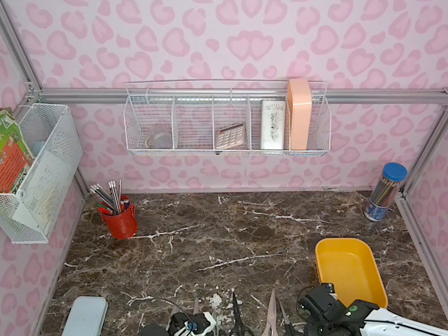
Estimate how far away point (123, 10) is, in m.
0.828
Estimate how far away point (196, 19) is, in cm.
84.7
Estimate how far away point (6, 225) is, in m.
0.769
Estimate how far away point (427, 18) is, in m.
0.839
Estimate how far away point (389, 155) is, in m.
1.161
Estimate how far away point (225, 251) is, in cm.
106.8
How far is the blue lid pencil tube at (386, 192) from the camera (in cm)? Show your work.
Real size ~ 21.7 cm
Endpoints: (371, 221), (400, 162)
Size in the image = sqrt((400 - 371)**2 + (221 - 162)**2) = 66 px
Focal length ~ 340 px
Distance = focal length * real size / size in the image = 340 * 21.7 / 66 = 111.8 cm
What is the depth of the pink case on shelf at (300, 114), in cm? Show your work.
Real size ~ 18.7 cm
Endpoints: (300, 78), (300, 150)
Size in the image = 150 - 78 = 72 px
Distance = focal length * real size / size in the image = 340 * 18.7 / 72 = 88.3 cm
